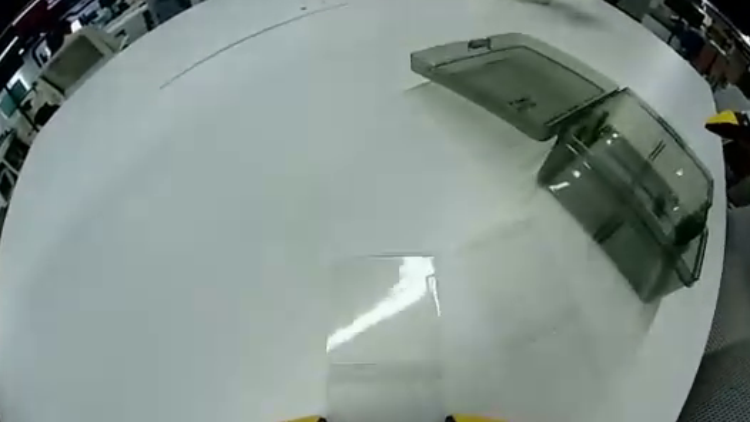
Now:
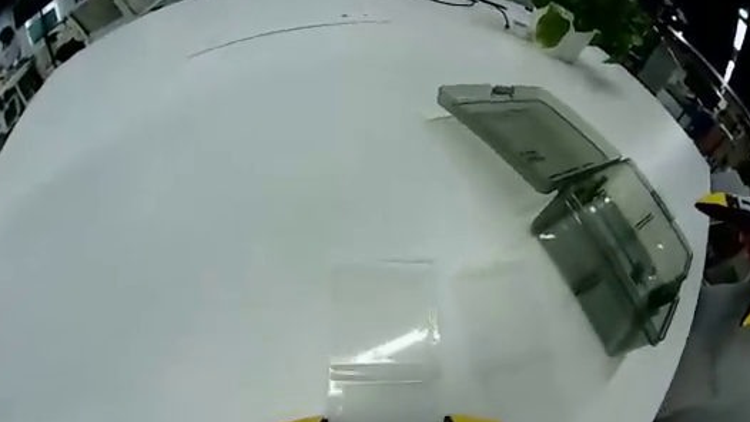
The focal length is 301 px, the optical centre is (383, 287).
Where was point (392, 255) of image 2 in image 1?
[392, 239]
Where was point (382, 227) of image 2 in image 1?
[377, 212]
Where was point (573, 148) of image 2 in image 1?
[566, 87]
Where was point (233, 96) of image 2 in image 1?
[207, 116]
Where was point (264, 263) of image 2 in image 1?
[265, 274]
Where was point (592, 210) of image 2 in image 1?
[599, 149]
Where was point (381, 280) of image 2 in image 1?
[384, 267]
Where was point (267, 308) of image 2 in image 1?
[275, 319]
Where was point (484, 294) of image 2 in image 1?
[497, 261]
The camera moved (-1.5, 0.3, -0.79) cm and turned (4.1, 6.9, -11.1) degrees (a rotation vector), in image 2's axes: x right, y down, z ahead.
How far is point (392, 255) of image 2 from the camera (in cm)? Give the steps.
In image 1: (392, 239)
Lens distortion: small
Without the rotation = (392, 239) rotated by (-4.1, -6.9, 11.1) degrees = (363, 260)
Shift in x = 363 - 392 = -29 px
Pixels from centre = 363 - 383 = -20 px
Depth = (focal length * move right - pixels from centre * move ahead) / shift = (301 * (-1.5) - (-20) * (-0.79)) / (-29) = (-451.5 - 15.8) / (-29) = -467.3 / (-29) = 16.1 cm
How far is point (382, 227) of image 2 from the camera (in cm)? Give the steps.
In image 1: (377, 212)
Lens distortion: small
Without the rotation = (377, 212) rotated by (-4.1, -6.9, 11.1) degrees = (353, 231)
Shift in x = 353 - 382 = -29 px
Pixels from centre = 353 - 383 = -30 px
Depth = (focal length * move right - pixels from centre * move ahead) / shift = (301 * (-1.5) - (-30) * (-0.79)) / (-29) = (-451.5 - 23.7) / (-29) = -475.2 / (-29) = 16.4 cm
